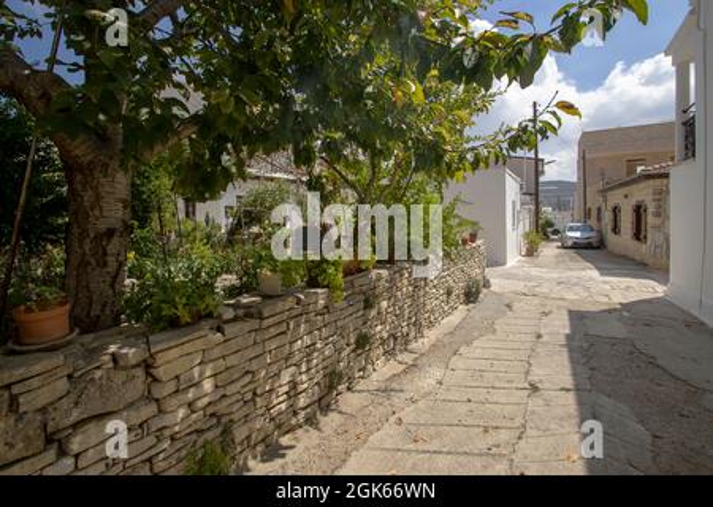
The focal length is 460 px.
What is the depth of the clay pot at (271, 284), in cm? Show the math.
Opposite edges: (269, 271), (269, 296)
Physical size ≈ 21.6 cm
Size in the image = 296 - 271 = 25 px
Distance = focal length * physical size / size in the image = 460 * 21.6 / 25 = 397.4 cm
